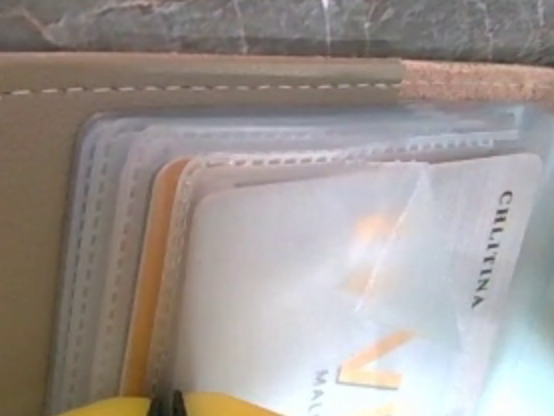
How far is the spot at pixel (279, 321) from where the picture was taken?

Roughly 9.9 cm from the viewpoint.

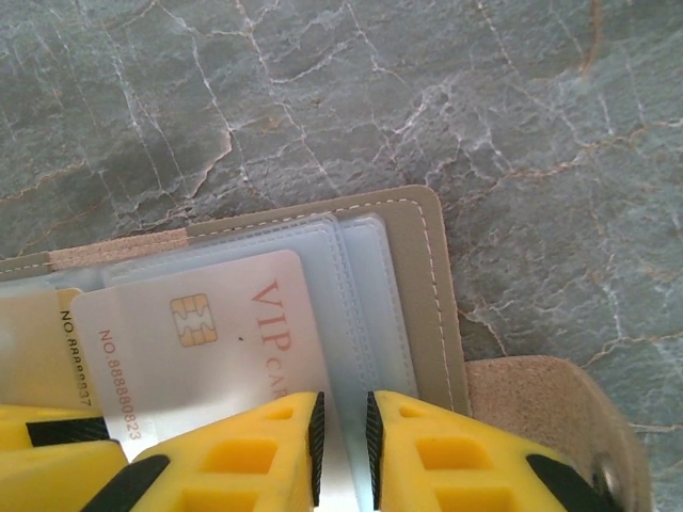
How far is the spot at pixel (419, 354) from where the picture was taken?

Roughly 9.1 cm from the viewpoint.

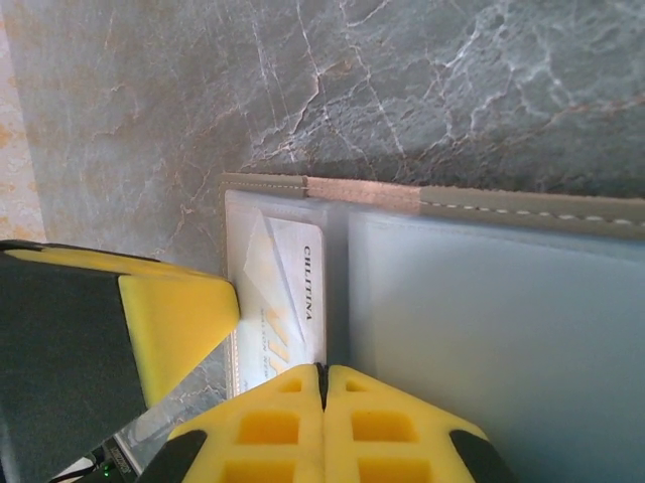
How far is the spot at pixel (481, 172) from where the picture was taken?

Roughly 7.8 cm from the viewpoint.

